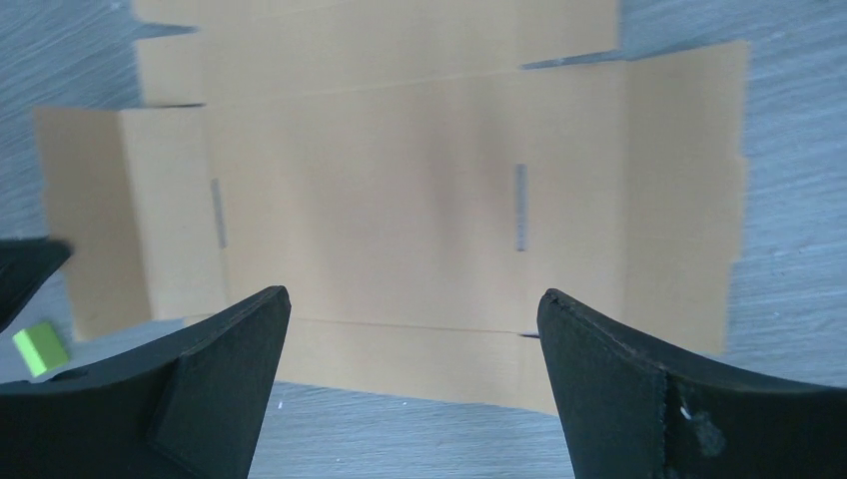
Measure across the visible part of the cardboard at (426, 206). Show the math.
Actual size ≈ 37.8 cm
Edge pixels: (221, 206), (738, 206)
Size in pixels = 738 - 221 = 517 px
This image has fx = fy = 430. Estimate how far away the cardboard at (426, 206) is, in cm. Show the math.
Depth = focal length × actual size / size in pixels = 430 × 37.8 / 517 = 31.4 cm
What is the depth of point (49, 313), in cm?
46.6
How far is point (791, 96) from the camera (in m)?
0.24
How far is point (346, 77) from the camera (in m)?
0.32
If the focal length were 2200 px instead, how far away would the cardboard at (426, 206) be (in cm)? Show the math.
Depth = focal length × actual size / size in pixels = 2200 × 37.8 / 517 = 160.9 cm
